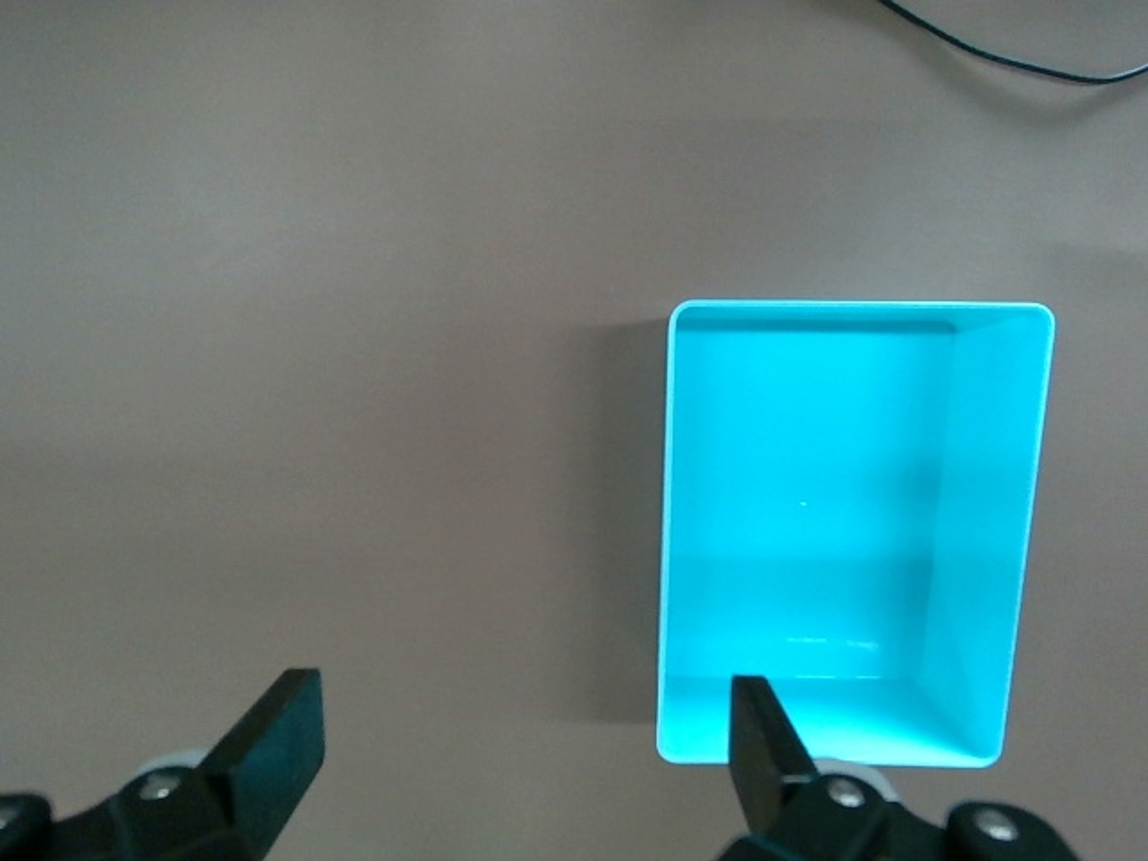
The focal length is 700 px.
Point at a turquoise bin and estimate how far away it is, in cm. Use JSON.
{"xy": [854, 440], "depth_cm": 54.8}
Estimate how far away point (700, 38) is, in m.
0.498
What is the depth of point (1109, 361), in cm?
53.0
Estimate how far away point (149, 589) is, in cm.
58.1
